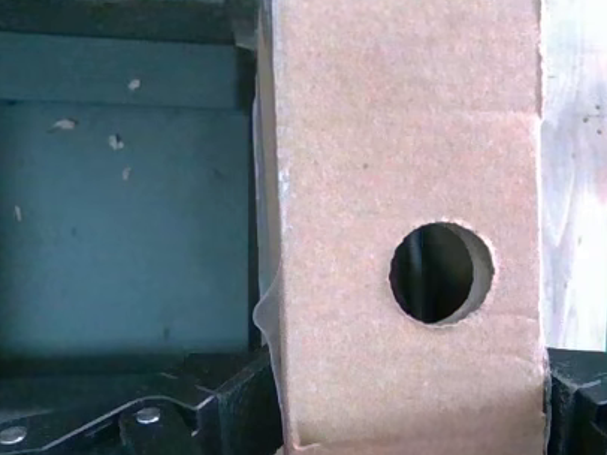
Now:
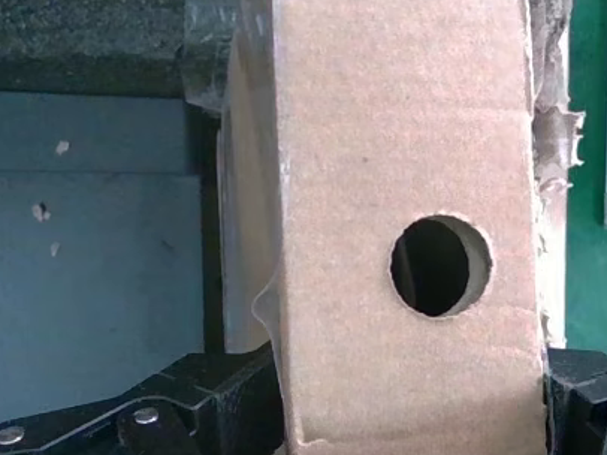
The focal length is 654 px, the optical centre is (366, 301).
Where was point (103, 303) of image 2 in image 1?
[165, 221]
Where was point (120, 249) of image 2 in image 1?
[180, 175]
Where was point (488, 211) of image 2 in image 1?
moved
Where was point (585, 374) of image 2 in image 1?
on the gripper
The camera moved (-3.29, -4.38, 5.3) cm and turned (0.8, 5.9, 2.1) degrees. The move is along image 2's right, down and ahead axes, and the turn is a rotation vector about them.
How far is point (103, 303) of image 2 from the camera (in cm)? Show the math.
Same point in image 1: (165, 221)
Lens distortion: small
Corrected for the turn = (165, 221) rotated by (-0.8, -5.9, -2.1) degrees = (86, 236)
Parallax in y = 236 − 303 = -67 px
Pixels from centre = 236 − 301 = -65 px
Depth = (focal length × move down − pixels from centre × move ahead) ÷ parallax = (654 × (-4.38) − (-65) × 5.3) ÷ (-67) = (-2864.52 − (-344.5)) ÷ (-67) = -2520.02 ÷ (-67) = 37.6 cm
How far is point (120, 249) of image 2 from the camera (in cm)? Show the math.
Same point in image 1: (180, 175)
Lens distortion: small
Corrected for the turn = (180, 175) rotated by (-0.8, -5.9, -2.1) degrees = (101, 188)
Parallax in y = 188 − 249 = -61 px
Pixels from centre = 188 − 301 = -113 px
Depth = (focal length × move down − pixels from centre × move ahead) ÷ parallax = (654 × (-4.38) − (-113) × 5.3) ÷ (-61) = (-2864.52 − (-598.9)) ÷ (-61) = -2265.62 ÷ (-61) = 37.1 cm
